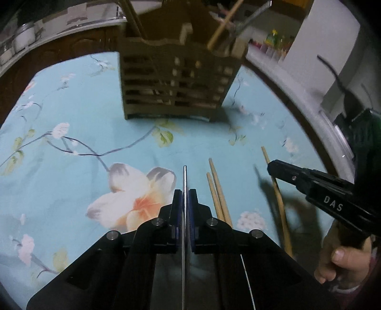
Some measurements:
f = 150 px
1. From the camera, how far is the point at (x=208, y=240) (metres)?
0.062 m
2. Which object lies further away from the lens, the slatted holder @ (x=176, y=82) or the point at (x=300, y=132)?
the point at (x=300, y=132)
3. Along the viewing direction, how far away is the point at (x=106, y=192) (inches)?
5.4 in
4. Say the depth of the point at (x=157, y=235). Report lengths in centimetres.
6.7 cm
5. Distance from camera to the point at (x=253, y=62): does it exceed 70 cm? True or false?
false
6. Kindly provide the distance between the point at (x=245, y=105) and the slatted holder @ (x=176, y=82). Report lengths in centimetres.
19.6 cm
